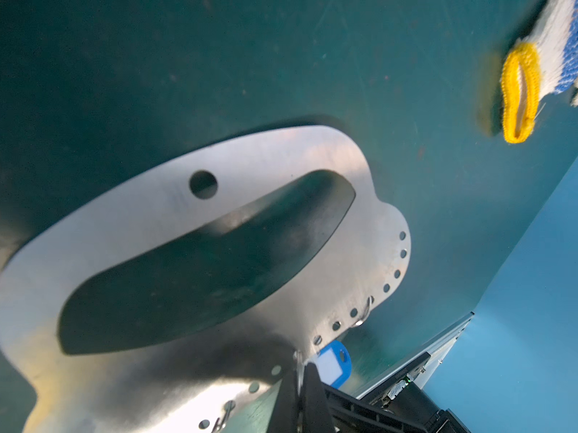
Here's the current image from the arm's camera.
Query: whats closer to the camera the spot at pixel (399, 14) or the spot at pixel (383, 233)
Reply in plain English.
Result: The closer one is the spot at pixel (399, 14).
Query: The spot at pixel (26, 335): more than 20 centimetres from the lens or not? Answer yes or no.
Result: No
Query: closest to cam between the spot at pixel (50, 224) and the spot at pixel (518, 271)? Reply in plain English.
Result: The spot at pixel (50, 224) is nearer the lens.
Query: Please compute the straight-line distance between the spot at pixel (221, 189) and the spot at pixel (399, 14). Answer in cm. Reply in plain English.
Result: They're about 8.8 centimetres apart.
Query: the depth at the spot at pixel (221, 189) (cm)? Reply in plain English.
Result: Looks like 8.1 centimetres.
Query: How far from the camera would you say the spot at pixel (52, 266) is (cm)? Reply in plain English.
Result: The depth is 6.5 centimetres.
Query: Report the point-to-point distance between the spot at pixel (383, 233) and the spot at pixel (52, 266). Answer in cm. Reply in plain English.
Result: The distance is about 13.1 centimetres.
